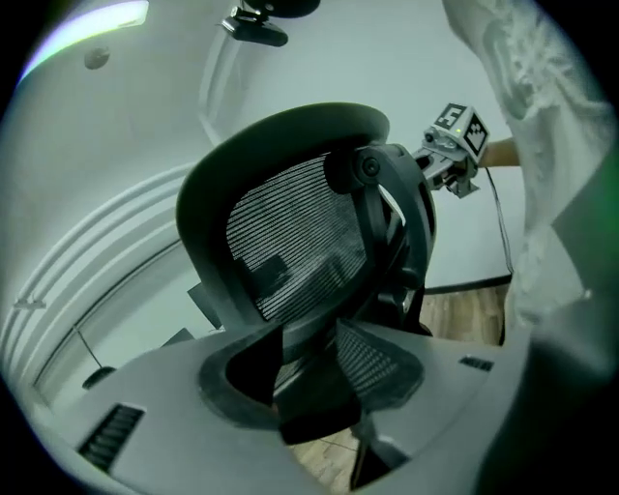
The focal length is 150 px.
Q1. How far does the camera sit from the point at (439, 296)? Roughly is fine. Tell me briefly.
A1. That's 992 mm.

